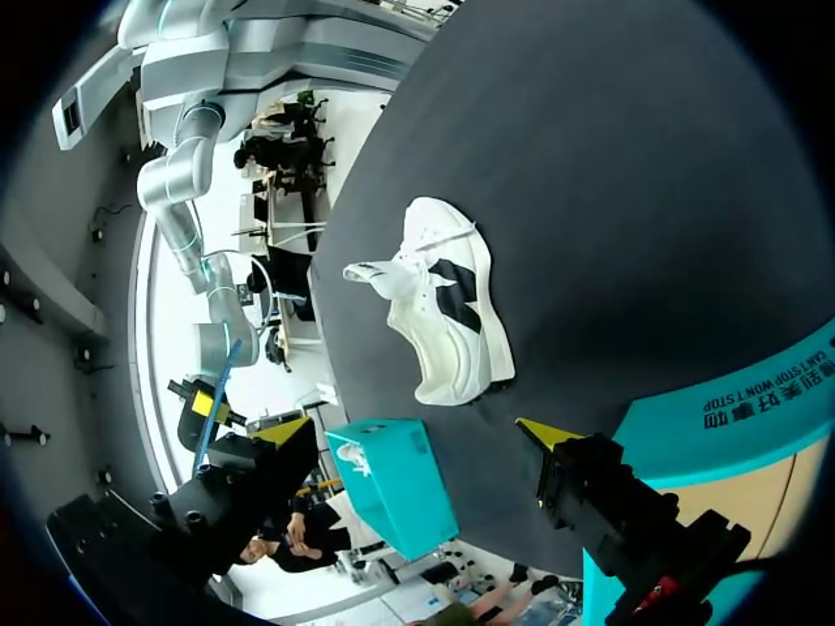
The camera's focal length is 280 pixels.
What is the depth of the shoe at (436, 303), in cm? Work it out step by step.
Real size ≈ 13.8 cm
Endpoints: (394, 329), (488, 274)
Apparent size = √((488 - 394)² + (329 - 274)²) = 109 px
Distance from the camera = focal length · real size / apparent size = 280 · 13.8 / 109 = 35.4 cm
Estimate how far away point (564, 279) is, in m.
0.26
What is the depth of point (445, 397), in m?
0.30
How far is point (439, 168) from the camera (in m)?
0.39
